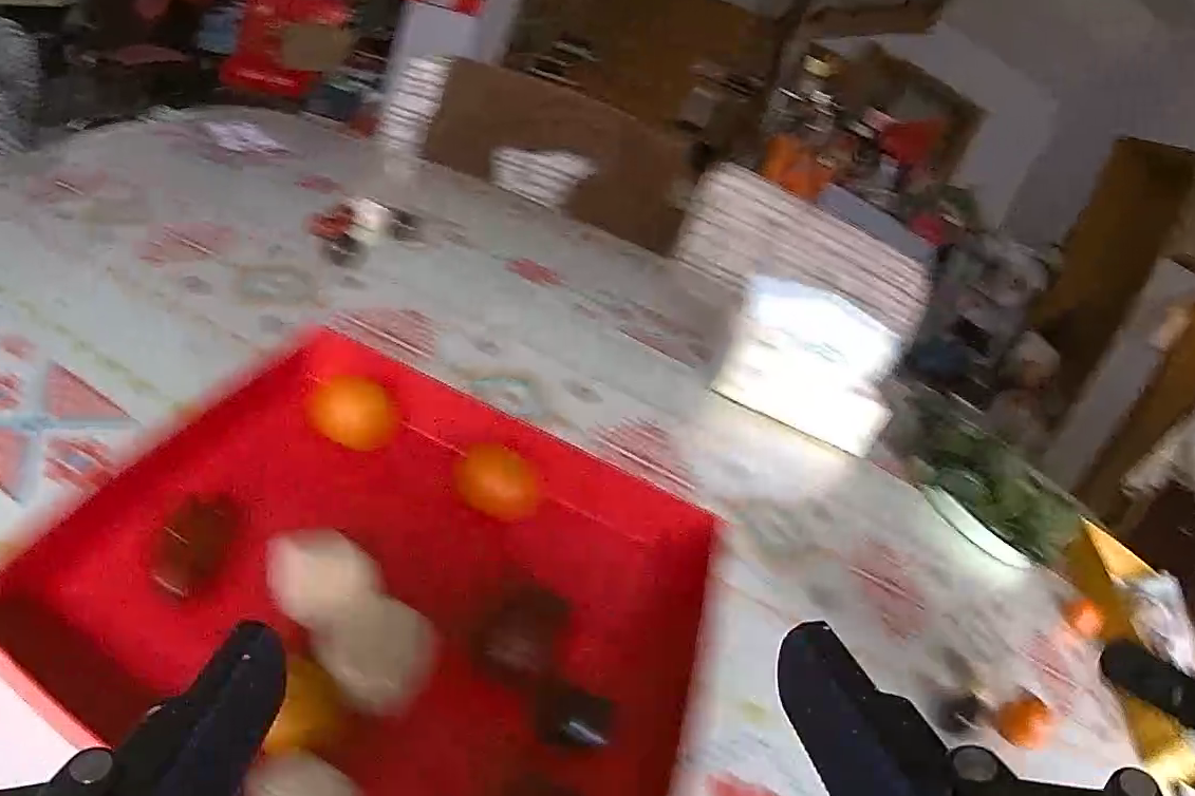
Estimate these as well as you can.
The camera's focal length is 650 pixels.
Tell me which of the red tray and the round orange tangerine seen at (351, 412) is more distant from the lens.
=> the round orange tangerine
is the round orange tangerine seen at (351, 412) over 7 cm wide
Yes or no?
=> no
